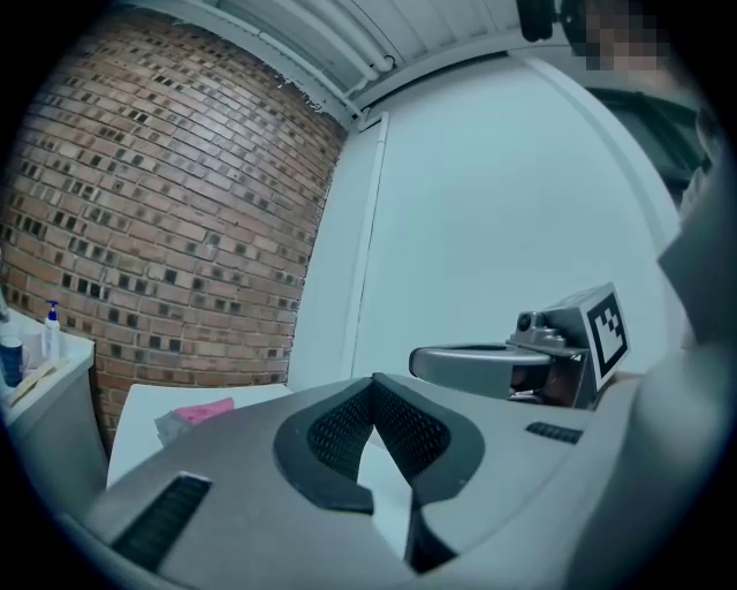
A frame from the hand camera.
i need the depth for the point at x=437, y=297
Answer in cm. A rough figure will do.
45
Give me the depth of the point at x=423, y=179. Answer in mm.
564
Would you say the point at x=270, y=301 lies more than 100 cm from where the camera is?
No
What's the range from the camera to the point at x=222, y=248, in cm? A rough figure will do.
56
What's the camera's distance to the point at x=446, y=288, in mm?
441
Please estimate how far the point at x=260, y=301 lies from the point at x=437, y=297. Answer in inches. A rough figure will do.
28
